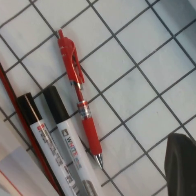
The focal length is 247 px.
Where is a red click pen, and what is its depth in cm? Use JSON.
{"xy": [82, 100], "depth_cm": 25.1}
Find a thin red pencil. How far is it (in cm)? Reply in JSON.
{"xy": [10, 87], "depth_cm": 26.0}
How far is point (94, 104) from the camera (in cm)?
26.1
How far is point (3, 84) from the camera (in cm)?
25.9
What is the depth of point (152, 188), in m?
0.262
